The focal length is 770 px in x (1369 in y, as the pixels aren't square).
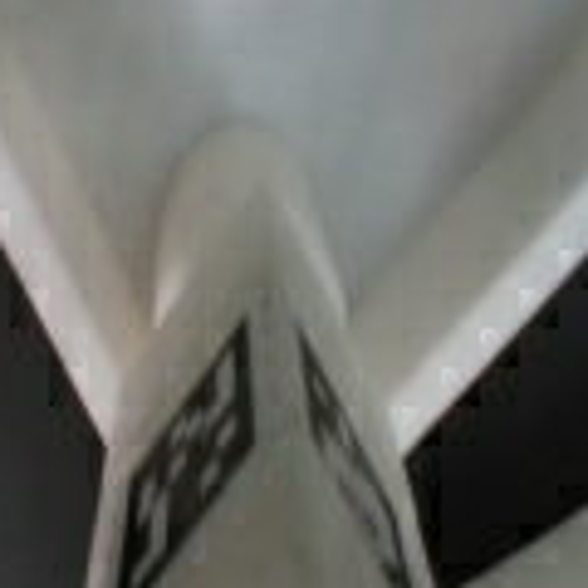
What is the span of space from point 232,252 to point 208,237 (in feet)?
0.04

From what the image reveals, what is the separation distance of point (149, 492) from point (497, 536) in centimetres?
11.2

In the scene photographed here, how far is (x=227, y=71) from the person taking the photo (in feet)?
0.49

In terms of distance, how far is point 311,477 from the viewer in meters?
0.07

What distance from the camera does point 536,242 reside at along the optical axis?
13.5 cm

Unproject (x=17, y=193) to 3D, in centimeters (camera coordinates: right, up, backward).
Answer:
(-4.5, 0.9, -12.3)

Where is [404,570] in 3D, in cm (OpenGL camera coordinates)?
(1.2, -1.8, -8.9)

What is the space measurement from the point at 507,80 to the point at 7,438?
111 mm

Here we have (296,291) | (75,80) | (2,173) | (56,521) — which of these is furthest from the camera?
(56,521)

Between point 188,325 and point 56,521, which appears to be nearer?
point 188,325

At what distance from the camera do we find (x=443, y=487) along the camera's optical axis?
177 millimetres

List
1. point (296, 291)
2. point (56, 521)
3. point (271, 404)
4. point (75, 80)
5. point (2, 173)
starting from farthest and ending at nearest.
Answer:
1. point (56, 521)
2. point (75, 80)
3. point (2, 173)
4. point (296, 291)
5. point (271, 404)

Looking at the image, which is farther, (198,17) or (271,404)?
(198,17)

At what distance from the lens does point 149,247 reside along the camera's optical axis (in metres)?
0.16

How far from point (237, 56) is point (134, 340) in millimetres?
37

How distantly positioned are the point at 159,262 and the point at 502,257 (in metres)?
0.06

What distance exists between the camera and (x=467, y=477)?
0.582 feet

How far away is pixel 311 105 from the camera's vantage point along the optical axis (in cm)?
15.4

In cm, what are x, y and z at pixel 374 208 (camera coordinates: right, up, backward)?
(1.6, 1.0, -15.9)

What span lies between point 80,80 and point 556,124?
9.3cm

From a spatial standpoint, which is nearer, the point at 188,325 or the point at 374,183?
the point at 188,325

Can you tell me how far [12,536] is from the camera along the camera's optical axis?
6.53 inches

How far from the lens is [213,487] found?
7.9cm
